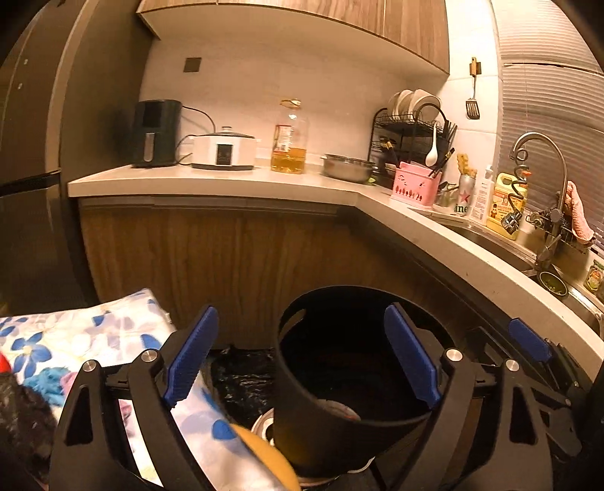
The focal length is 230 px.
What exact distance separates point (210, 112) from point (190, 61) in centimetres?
34.3

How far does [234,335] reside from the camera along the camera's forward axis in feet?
2.825

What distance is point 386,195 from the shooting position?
0.808 metres

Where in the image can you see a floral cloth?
(76, 340)

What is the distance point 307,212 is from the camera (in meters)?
0.728

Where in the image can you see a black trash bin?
[340,378]

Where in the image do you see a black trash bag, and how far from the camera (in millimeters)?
[242, 382], 698 millimeters

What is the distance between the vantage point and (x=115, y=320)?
270mm

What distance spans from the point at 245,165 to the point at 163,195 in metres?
0.379

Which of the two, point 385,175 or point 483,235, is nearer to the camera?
point 483,235

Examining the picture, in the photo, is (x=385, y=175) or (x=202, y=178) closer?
(x=202, y=178)

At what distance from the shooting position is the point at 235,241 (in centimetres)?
70.7

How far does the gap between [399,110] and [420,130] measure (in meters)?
0.143

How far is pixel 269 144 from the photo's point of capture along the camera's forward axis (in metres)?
1.108

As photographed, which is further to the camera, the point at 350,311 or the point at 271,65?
the point at 271,65

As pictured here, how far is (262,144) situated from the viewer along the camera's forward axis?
109.7 cm

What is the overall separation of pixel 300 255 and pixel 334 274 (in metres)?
0.160

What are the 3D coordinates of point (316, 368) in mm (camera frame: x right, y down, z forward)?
(27, 208, 361)

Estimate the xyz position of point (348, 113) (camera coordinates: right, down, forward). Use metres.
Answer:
(0.271, -0.748, 1.135)

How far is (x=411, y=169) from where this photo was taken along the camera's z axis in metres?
0.684
